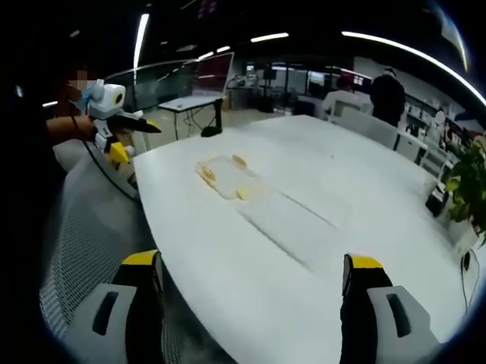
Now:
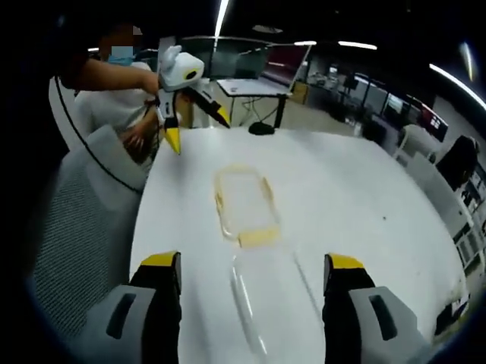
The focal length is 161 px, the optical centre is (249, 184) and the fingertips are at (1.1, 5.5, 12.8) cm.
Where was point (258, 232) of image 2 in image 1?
[248, 188]
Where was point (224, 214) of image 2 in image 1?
[216, 185]
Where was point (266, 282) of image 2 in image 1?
[274, 214]
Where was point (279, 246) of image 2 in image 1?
[268, 191]
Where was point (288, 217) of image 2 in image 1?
[263, 173]
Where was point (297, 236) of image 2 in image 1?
[278, 182]
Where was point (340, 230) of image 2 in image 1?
[306, 172]
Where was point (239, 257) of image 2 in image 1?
[244, 205]
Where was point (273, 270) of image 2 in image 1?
[274, 205]
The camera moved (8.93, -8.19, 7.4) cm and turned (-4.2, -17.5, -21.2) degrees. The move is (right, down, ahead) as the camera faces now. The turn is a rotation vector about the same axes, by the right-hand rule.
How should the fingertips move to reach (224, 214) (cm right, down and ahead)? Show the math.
Match in image 1: (216, 185)
Lens distortion: small
Corrected for the turn = (216, 185) rotated by (4.2, 17.5, 21.2) degrees = (269, 171)
Shift in x = 269 − 224 = 45 px
Pixels from centre = 269 − 249 = 20 px
Depth = (focal length × move right − pixels from centre × move ahead) / shift = (161 × 8.93 − 20 × 7.4) / 45 = (1437.73 − 148) / 45 = 1289.73 / 45 = 28.7 cm
Right of the camera = (x − centre x) × depth / focal length = (224 − 249) × 28.7 / 161 = -4.5 cm
Down from the camera = (y − centre y) × depth / focal length = (214 − 184) × 28.7 / 161 = 5.3 cm
Offset = (right, down, depth) − fingertips = (-4.5, 5.3, 28.7) − (1.1, 5.5, 12.8) = (-5.6, -0.2, 15.9) cm
Would the fingertips close on that exact spot? no
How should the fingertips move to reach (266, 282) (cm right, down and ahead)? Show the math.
Match in image 1: (274, 214)
Lens distortion: too large to triangulate
Depth ≈ 20.5 cm
Right of the camera ≈ 2.5 cm
Down from the camera ≈ 14.5 cm
Offset = (right, down, depth) − fingertips = (2.5, 14.5, 20.5) − (1.1, 5.5, 12.8) = (1.4, 9.0, 7.7) cm
Would the fingertips close on that exact spot? no
